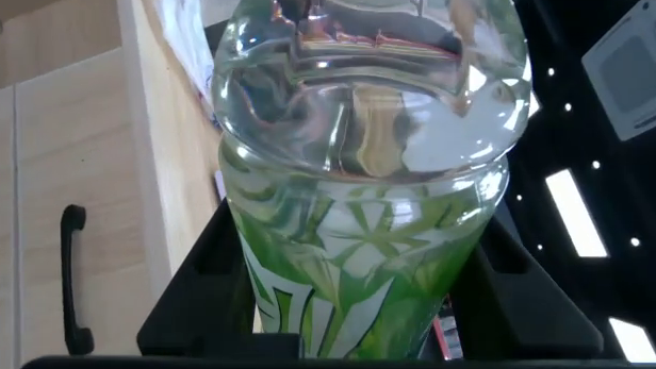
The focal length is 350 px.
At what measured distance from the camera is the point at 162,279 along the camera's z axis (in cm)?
29.4

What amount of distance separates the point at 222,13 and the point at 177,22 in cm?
18.4

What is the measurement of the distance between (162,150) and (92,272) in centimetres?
12.8

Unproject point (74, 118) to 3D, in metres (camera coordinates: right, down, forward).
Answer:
(-0.265, -0.069, 0.358)

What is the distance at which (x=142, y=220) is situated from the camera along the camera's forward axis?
1.022 feet

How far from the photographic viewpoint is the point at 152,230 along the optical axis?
12.10 inches

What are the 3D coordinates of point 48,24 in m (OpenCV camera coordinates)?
(-0.920, -0.527, 1.128)

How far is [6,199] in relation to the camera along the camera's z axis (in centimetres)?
34.9

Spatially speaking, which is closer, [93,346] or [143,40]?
[93,346]

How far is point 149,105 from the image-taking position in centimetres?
34.9

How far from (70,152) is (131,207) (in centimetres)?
10.0

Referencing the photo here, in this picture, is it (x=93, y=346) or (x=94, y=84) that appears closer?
(x=93, y=346)

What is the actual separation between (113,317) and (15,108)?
0.268m

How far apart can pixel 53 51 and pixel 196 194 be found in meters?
1.111

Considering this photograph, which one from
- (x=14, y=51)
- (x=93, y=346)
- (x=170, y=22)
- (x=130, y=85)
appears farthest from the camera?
(x=14, y=51)

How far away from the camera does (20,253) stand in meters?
0.330

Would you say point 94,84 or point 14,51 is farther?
point 14,51

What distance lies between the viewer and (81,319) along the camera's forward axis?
300 millimetres

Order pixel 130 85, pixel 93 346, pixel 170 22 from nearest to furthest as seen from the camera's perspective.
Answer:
pixel 93 346 < pixel 130 85 < pixel 170 22

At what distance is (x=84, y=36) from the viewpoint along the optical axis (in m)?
1.089

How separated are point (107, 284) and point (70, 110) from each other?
0.630 ft

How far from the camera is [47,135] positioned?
35.9 centimetres

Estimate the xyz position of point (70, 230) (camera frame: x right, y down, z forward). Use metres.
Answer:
(-0.234, 0.042, 0.312)
